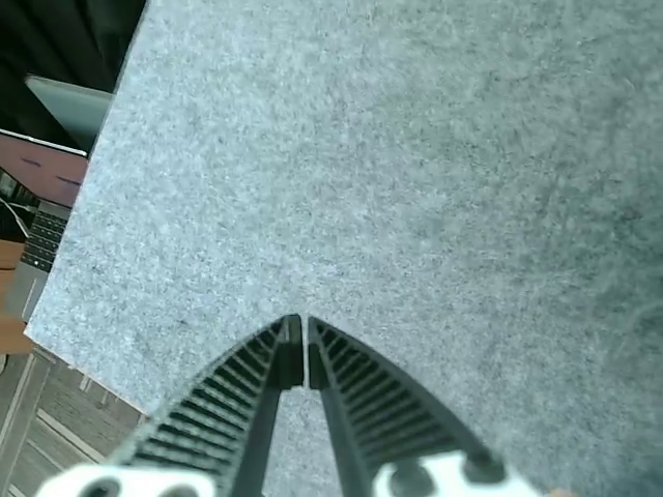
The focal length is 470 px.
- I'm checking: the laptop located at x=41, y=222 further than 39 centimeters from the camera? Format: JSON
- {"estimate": true}
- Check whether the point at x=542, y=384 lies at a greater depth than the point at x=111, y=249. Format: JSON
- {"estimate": false}
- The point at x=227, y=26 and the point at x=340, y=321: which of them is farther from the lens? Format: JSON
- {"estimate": "point at x=227, y=26"}
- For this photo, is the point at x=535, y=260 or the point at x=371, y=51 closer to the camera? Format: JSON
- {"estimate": "point at x=535, y=260"}
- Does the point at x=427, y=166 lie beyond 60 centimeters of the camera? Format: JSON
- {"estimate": false}
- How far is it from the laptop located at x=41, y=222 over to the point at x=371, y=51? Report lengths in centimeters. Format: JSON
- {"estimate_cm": 79.8}
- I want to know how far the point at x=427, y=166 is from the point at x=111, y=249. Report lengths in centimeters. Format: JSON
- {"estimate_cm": 27.6}
